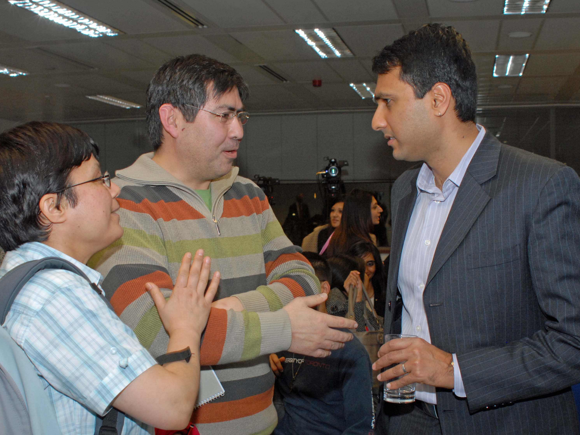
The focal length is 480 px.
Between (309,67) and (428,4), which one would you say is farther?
(309,67)

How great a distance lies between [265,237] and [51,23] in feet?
12.5

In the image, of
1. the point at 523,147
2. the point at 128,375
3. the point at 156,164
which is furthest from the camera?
the point at 523,147

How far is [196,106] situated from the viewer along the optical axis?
52.0 inches

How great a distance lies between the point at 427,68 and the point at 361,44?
3.70m

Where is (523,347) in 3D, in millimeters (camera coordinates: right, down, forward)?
(538, 300, 1111)

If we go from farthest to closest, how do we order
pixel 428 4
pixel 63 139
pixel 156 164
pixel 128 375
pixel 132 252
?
pixel 428 4, pixel 156 164, pixel 132 252, pixel 63 139, pixel 128 375

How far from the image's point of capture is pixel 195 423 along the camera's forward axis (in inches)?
49.2

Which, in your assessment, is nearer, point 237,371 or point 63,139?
point 63,139

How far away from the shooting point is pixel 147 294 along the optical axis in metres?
1.09

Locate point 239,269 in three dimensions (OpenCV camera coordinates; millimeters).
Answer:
(-141, 145, 1329)

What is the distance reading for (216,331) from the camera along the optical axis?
3.45 feet

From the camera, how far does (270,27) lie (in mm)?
4361

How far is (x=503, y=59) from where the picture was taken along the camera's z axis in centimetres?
530

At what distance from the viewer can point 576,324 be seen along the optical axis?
41.6 inches

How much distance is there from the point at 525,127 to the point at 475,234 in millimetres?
7601

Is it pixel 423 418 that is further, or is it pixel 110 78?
pixel 110 78

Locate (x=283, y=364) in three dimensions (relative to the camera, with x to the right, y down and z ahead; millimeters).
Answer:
(-30, 674, 2193)

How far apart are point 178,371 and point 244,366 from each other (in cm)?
45

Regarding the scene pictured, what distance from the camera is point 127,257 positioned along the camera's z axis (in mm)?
1124

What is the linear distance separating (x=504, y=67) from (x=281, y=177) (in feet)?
13.2

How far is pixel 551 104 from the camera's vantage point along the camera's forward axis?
774 centimetres

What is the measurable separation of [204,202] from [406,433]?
891 millimetres
